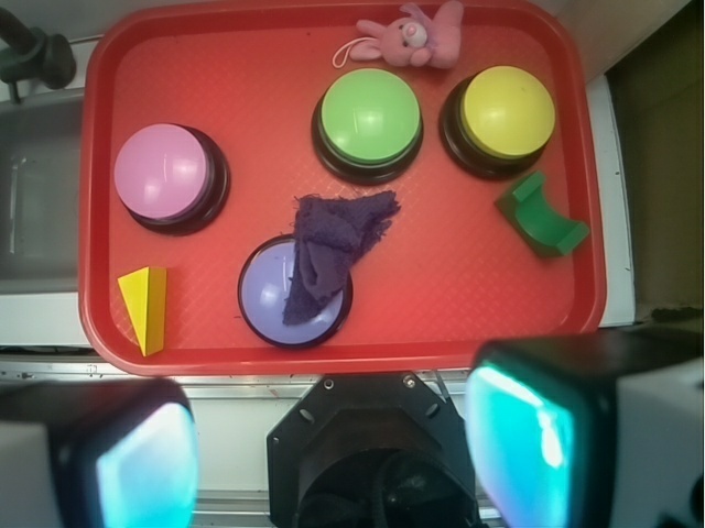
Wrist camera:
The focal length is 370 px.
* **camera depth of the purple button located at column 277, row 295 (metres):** 0.245
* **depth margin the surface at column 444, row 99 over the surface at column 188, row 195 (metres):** 0.040
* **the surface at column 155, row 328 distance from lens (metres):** 0.266
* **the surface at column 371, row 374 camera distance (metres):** 0.274
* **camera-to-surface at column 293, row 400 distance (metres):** 0.282
